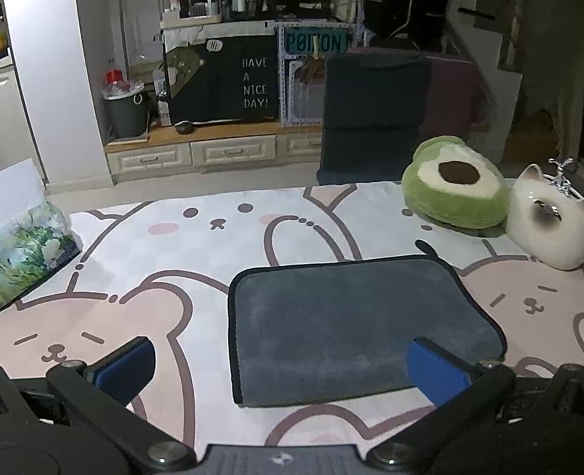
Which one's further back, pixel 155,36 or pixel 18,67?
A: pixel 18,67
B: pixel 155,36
B
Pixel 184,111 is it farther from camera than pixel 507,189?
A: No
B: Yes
B
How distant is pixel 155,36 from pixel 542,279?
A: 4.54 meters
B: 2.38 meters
B
